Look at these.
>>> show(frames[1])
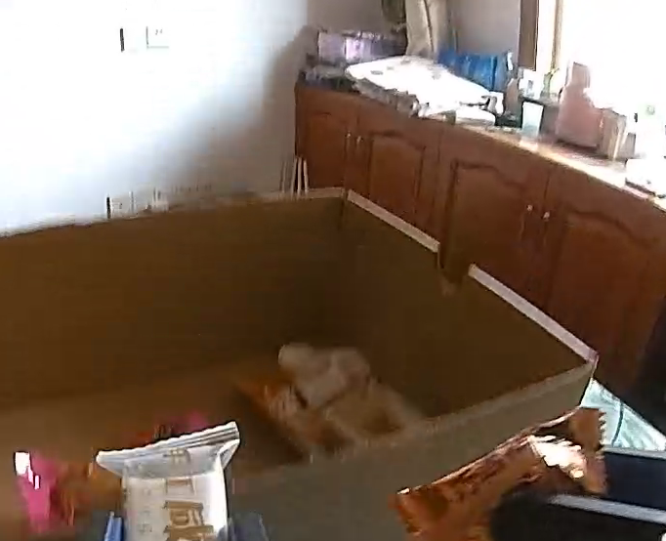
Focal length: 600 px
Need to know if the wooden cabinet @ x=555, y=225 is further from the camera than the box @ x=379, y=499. Yes
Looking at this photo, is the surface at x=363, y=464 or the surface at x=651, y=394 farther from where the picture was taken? It's the surface at x=651, y=394.
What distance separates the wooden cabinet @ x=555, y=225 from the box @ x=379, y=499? Straight line: 54.4 inches.
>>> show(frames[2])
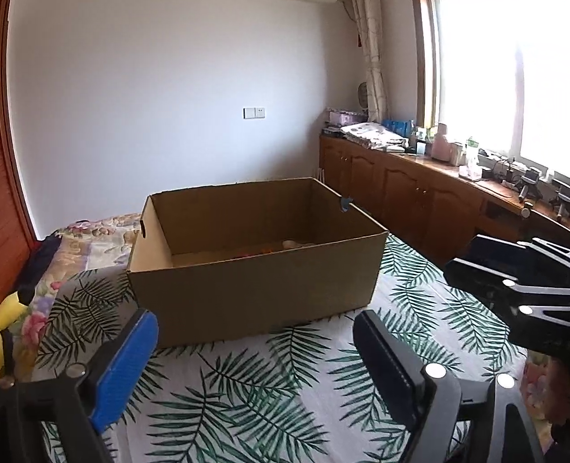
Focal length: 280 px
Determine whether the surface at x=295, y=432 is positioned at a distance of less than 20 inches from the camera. Yes
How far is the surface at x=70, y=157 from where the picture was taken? I'd estimate 60.5 inches.
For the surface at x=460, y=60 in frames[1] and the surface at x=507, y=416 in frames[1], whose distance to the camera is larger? I'd go with the surface at x=460, y=60 in frames[1].
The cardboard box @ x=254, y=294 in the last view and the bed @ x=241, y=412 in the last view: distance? The distance is about 5.1 inches.
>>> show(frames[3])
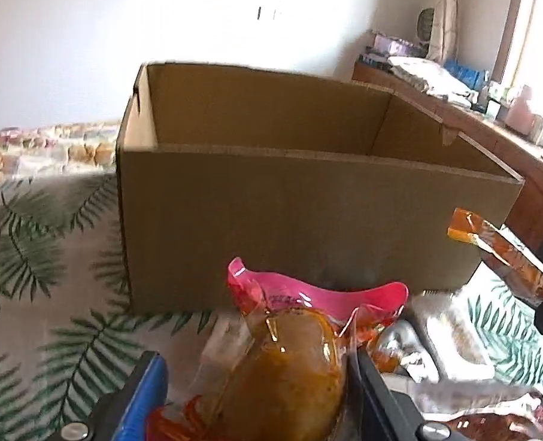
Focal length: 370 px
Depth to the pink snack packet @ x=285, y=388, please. About 3.5 inches.
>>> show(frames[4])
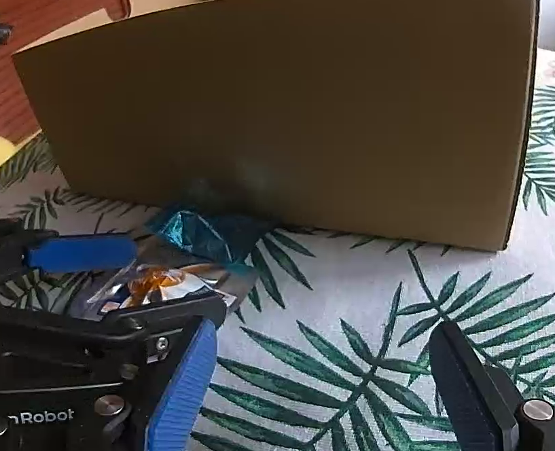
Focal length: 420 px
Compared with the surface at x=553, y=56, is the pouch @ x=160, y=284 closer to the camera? Yes
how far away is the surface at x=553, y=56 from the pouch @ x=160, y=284 Just about 50.6 inches.
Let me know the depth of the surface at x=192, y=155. About 8.5 inches from the camera.
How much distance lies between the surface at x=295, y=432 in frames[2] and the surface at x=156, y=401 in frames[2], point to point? approx 5.8 inches
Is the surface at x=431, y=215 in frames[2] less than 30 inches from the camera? No
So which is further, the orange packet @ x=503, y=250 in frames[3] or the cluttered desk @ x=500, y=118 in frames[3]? The cluttered desk is farther.
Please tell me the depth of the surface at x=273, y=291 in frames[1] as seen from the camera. I'd estimate 16.8 inches.
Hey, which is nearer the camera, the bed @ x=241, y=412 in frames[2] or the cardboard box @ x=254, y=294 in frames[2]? The bed is closest.
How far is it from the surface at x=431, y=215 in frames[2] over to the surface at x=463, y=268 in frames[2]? My estimate is 57.3 inches.
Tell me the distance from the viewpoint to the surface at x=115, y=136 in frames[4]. Roughly 9.1 inches.
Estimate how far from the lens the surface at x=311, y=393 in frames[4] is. Close to 5.8 inches.
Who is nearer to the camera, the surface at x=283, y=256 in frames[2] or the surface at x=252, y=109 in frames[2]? It looks like the surface at x=283, y=256 in frames[2] is nearer.
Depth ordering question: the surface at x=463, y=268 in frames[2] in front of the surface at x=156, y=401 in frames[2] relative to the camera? Yes
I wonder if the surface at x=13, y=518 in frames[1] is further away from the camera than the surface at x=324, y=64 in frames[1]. No
